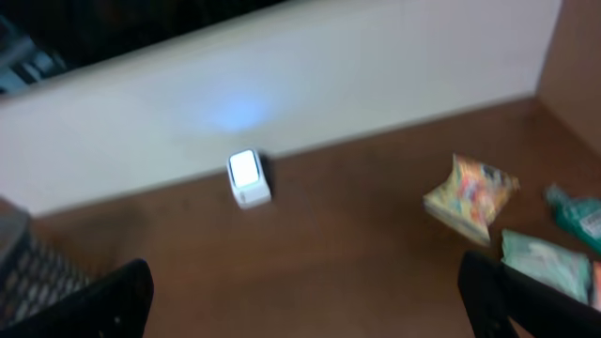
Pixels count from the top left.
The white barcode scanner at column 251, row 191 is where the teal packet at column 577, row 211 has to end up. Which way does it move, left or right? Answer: left
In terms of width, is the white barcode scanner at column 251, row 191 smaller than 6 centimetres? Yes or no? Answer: no
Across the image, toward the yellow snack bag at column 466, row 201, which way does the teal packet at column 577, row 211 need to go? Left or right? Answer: left
